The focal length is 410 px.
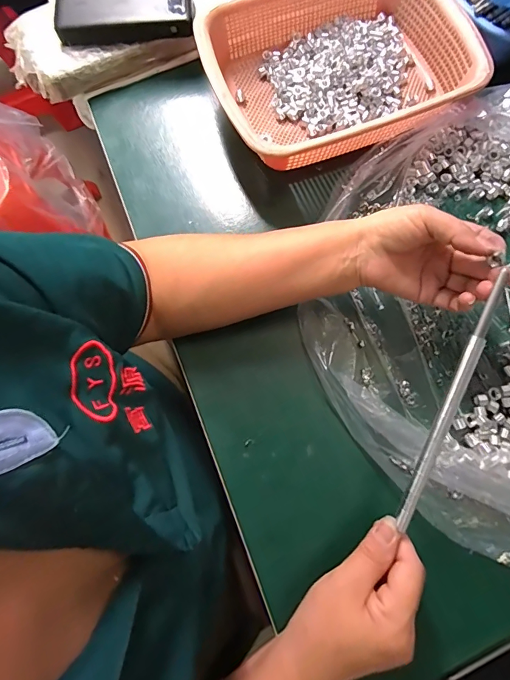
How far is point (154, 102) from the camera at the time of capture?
1.573ft

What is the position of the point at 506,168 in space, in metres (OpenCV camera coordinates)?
(0.288, -0.195, 0.416)

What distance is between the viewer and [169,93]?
48.5 centimetres

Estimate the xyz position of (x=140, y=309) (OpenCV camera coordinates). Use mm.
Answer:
(-91, -28, 338)

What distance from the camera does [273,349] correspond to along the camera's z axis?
0.421 m

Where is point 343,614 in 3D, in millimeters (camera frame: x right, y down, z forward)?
(65, 189, 323)

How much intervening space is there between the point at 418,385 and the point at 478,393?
59mm

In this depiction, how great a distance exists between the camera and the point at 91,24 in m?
0.416

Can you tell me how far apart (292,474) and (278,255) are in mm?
205

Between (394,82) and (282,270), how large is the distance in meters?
0.304

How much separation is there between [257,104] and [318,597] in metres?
0.490

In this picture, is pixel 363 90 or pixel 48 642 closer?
pixel 48 642

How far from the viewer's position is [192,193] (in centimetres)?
44.6

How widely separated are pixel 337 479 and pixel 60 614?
0.802ft

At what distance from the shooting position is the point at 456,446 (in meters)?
0.388

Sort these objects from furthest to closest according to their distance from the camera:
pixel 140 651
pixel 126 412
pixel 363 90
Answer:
pixel 363 90
pixel 126 412
pixel 140 651

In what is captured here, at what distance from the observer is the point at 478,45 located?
0.377 m

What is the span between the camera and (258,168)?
445mm

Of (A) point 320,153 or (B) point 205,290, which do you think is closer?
(B) point 205,290

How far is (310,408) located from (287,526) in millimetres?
101

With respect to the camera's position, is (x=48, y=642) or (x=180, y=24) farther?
(x=180, y=24)

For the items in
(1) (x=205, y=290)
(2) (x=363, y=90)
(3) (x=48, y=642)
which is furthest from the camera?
(2) (x=363, y=90)

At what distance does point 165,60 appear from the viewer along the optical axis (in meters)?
0.462
